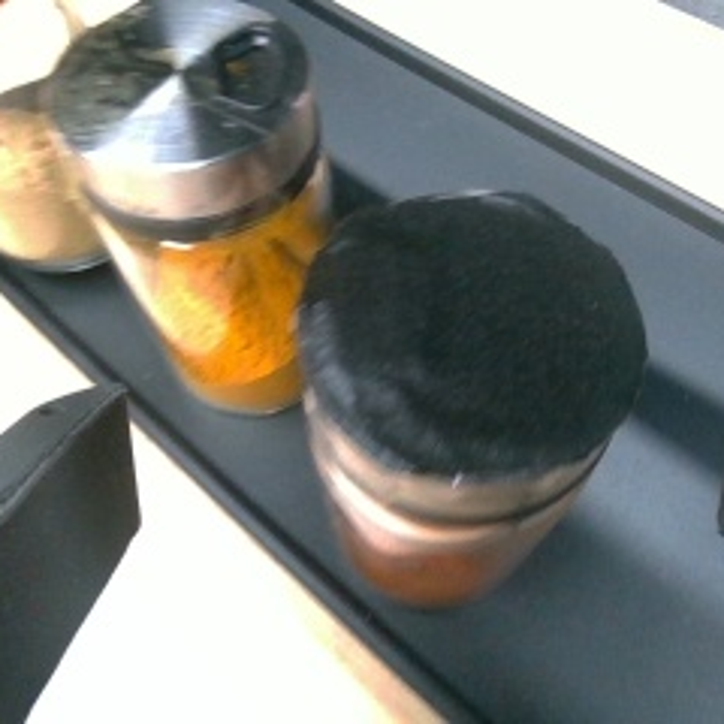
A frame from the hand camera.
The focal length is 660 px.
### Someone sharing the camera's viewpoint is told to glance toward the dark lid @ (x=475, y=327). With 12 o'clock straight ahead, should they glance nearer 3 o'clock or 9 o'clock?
3 o'clock

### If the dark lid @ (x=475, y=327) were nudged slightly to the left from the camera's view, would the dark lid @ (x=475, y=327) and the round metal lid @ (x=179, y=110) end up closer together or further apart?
Closer together

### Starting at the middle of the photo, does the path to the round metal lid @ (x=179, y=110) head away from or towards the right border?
Away from

